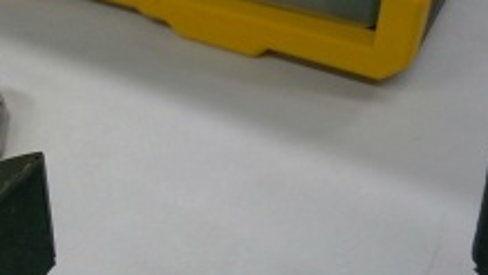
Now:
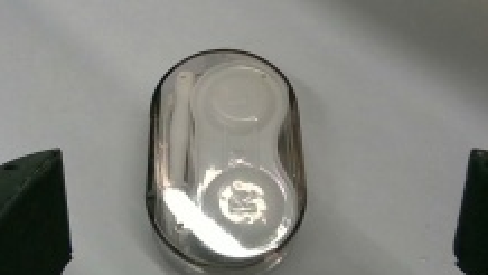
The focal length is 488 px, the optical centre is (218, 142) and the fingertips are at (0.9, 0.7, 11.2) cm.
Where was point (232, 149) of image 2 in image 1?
out of view
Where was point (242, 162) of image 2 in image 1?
out of view
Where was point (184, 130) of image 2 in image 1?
out of view
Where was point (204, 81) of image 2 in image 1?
out of view
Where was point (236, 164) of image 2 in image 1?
out of view
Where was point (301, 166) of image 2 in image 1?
out of view
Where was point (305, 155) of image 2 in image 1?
[18, 124]
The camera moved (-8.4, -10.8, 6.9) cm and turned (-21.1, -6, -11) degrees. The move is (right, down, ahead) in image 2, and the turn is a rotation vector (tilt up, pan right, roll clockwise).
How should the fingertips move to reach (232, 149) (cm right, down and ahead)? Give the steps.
Same point in image 1: out of view, so can't triangulate
Estimated depth ≈ 12.6 cm
Right of the camera = (x − centre x) × depth ÷ focal length = (232 − 218) × 12.6 ÷ 488 = 0.4 cm
Down from the camera = (y − centre y) × depth ÷ focal length = (149 − 142) × 12.6 ÷ 488 = 0.2 cm
From the fingertips = (right, down, depth) − fingertips = (0.4, 0.2, 12.6) − (0.9, 0.7, 11.2) = (-0.5, -0.5, 1.4) cm
Would closing now pinch that exact spot? maybe
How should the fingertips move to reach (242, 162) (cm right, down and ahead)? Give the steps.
Same point in image 1: out of view, so can't triangulate
Estimated depth ≈ 12.5 cm
Right of the camera = (x − centre x) × depth ÷ focal length = (242 − 218) × 12.5 ÷ 488 = 0.6 cm
Down from the camera = (y − centre y) × depth ÷ focal length = (162 − 142) × 12.5 ÷ 488 = 0.5 cm
From the fingertips = (right, down, depth) − fingertips = (0.6, 0.5, 12.5) − (0.9, 0.7, 11.2) = (-0.3, -0.2, 1.3) cm
Would closing now pinch that exact spot? maybe
